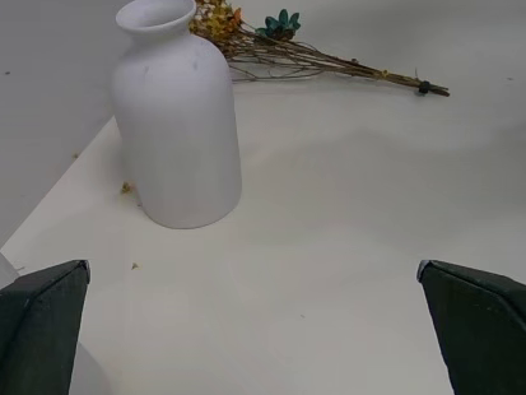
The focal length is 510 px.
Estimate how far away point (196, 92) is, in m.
0.28
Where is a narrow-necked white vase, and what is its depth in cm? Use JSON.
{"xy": [173, 100], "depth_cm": 27.1}
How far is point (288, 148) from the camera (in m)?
0.39
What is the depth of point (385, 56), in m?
0.46
